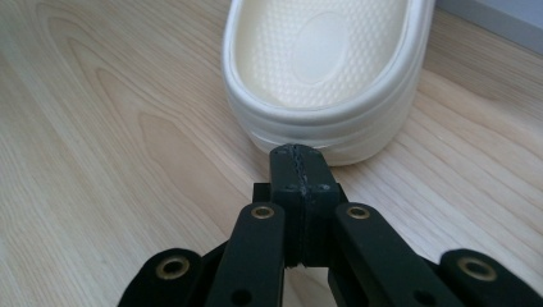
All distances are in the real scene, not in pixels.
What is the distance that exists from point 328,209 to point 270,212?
17 mm

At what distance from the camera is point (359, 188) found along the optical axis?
131mm

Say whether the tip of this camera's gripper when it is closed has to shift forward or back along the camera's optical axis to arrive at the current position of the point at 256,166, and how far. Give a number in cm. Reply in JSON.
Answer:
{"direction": "forward", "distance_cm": 3.3}

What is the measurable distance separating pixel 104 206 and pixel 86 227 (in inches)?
0.54

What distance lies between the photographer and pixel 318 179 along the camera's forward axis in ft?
0.264

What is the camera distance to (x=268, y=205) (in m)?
0.075

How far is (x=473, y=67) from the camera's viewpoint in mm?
146

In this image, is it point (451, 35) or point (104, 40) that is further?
point (104, 40)

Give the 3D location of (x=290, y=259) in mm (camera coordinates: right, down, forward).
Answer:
(5, 30, 79)

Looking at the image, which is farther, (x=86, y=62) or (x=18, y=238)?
(x=86, y=62)

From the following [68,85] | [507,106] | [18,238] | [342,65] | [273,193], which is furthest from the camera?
[68,85]

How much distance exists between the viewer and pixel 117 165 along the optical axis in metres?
0.162

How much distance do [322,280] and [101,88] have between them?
0.599 ft

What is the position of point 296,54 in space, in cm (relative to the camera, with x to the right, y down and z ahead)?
(1.1, -4.4, 12.5)

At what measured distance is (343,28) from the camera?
117 millimetres

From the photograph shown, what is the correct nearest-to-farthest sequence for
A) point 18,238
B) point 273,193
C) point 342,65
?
point 273,193
point 342,65
point 18,238

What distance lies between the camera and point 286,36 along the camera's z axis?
13.0 cm

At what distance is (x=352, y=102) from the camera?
3.48 inches

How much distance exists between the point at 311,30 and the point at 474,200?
104mm

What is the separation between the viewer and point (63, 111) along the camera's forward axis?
18.6cm

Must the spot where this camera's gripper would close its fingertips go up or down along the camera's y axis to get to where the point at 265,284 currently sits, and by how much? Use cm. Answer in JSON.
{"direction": "down", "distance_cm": 1.7}

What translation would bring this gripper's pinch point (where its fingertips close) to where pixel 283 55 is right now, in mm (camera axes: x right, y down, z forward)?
(-3, -51, 14)

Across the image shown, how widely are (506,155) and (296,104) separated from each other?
100 millimetres

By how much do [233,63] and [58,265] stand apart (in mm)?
139

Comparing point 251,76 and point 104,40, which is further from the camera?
point 104,40

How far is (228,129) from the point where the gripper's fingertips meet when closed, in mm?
59

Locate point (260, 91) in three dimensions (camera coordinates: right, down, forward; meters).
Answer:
(-0.004, -0.026, 0.116)
